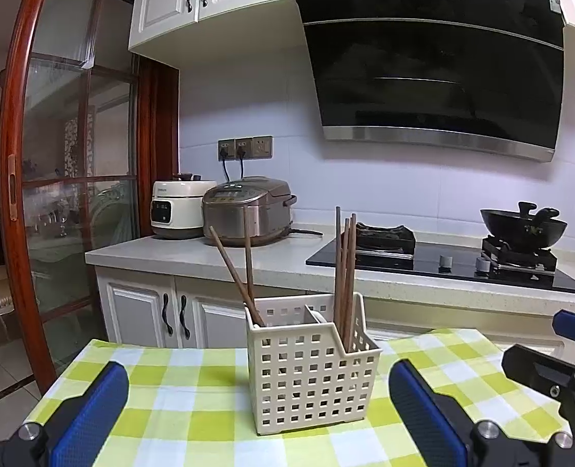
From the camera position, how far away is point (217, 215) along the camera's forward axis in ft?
3.22

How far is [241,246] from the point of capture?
38.97 inches

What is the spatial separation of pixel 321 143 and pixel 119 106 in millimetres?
930

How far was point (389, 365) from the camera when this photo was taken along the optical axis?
475 mm

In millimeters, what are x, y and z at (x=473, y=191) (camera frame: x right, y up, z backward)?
(713, 180, -1056)

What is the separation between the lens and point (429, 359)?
485 mm

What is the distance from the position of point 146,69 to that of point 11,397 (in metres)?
1.92

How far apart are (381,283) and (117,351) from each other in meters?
0.54

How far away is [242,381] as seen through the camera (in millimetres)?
429

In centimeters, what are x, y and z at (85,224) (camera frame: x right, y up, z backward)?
(-82.2, 6.1, -110.9)

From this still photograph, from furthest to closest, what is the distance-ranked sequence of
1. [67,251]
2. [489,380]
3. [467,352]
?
[67,251] > [467,352] > [489,380]

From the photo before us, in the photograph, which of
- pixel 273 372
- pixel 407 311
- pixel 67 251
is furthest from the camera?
pixel 67 251

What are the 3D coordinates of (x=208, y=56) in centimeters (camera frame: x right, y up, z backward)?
(-33.7, 82.9, -126.6)

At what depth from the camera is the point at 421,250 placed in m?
0.95

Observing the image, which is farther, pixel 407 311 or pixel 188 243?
pixel 188 243

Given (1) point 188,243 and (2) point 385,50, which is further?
(1) point 188,243

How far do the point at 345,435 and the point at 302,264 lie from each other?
48.4 cm

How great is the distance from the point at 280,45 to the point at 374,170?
66.1 cm

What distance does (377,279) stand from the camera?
639 millimetres

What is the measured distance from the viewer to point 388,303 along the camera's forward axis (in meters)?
0.65

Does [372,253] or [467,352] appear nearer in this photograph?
[467,352]

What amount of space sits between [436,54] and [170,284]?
3.578ft

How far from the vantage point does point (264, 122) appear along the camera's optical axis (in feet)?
4.26
